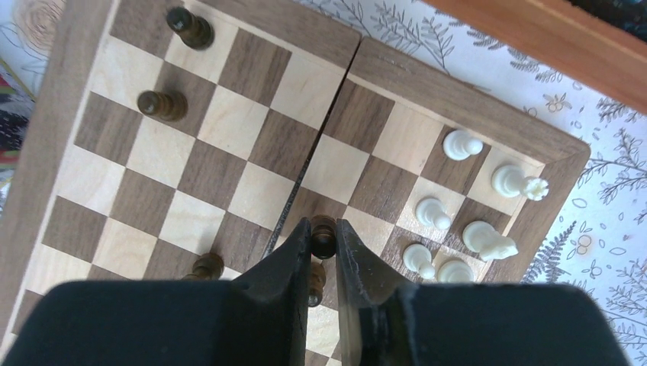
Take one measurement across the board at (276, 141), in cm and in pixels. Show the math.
Physical span ≈ 27.5 cm
Edges: (14, 177), (516, 110)
Span in the image = √((516 − 14)² + (177 − 110)²) = 506 px
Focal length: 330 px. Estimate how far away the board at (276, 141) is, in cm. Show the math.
Distance from the camera = focal length × physical span / span in the image = 330 × 27.5 / 506 = 17.9 cm
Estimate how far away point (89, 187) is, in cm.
18.0
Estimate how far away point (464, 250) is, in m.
0.19
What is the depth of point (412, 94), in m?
0.17
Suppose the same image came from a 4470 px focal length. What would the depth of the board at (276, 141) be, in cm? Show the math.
Distance from the camera = focal length × physical span / span in the image = 4470 × 27.5 / 506 = 242.9 cm
